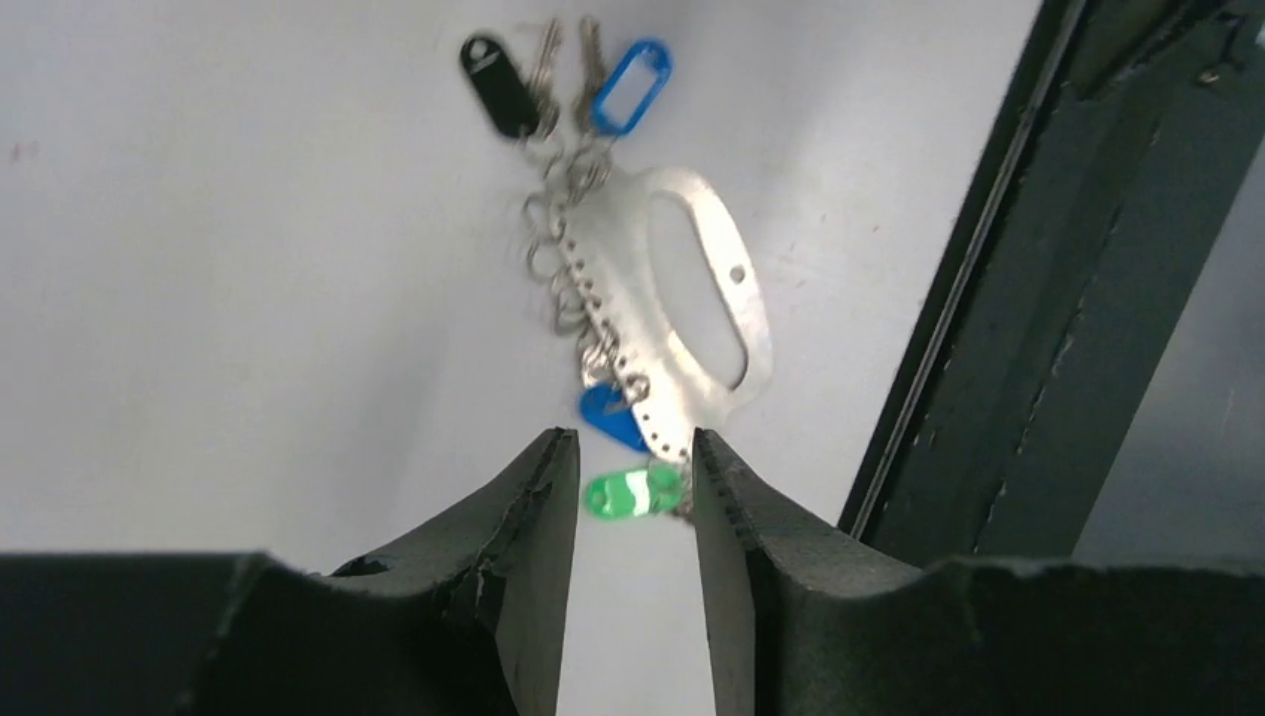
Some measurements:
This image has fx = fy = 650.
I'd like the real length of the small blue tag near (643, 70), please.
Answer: The physical length of the small blue tag near (643, 70) comes to roughly 2.0 in.
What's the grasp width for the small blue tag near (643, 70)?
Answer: From the image, the width of the small blue tag near (643, 70) is estimated at 0.9 in.
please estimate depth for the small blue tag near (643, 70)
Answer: The camera is separated from the small blue tag near (643, 70) by 11.8 in.
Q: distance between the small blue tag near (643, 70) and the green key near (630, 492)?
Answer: From the small blue tag near (643, 70) to the green key near (630, 492) it is 8.0 in.
